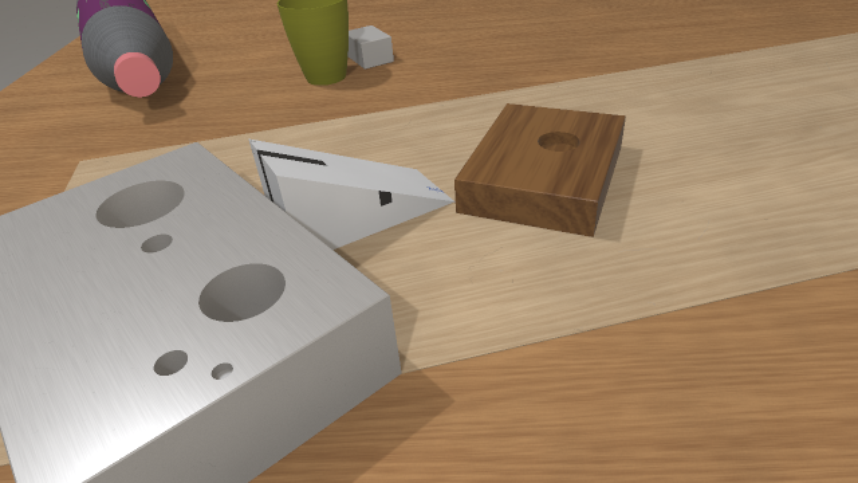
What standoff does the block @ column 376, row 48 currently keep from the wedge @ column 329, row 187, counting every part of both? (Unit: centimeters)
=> 18.1 cm
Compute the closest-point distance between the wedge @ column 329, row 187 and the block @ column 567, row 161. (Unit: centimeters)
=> 0.4 cm
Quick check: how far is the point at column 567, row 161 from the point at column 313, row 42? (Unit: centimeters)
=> 24.1 cm
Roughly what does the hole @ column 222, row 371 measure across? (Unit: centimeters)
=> 0.7 cm
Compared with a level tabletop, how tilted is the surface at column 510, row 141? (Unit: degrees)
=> 0 degrees
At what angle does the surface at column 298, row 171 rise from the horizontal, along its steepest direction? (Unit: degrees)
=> 29 degrees
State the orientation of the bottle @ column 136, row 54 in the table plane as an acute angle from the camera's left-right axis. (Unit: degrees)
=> 62 degrees
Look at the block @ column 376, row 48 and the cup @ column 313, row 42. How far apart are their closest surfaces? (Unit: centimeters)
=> 1.1 cm
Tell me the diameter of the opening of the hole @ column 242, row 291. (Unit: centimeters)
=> 3.1 cm
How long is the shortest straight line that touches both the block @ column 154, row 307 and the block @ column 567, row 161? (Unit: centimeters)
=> 9.1 cm
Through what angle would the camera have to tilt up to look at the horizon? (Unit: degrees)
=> 38 degrees
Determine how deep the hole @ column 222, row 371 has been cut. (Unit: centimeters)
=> 0.3 cm
